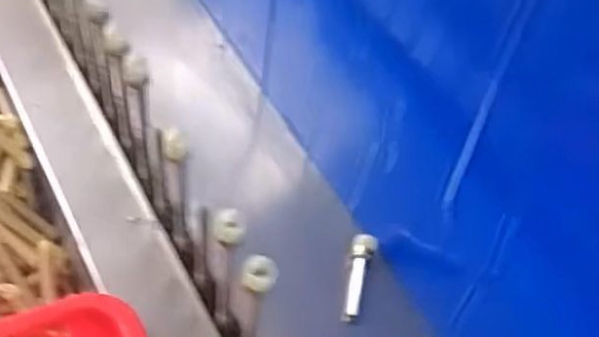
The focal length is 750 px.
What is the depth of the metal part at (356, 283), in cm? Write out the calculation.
Opposite edges: (367, 233), (345, 322)
Actual span ≈ 9.9 cm
Apparent span = √((367 - 345)² + (322 - 233)²) = 92 px
Distance from the camera = focal length · actual span / apparent span = 750 · 9.9 / 92 = 80.7 cm
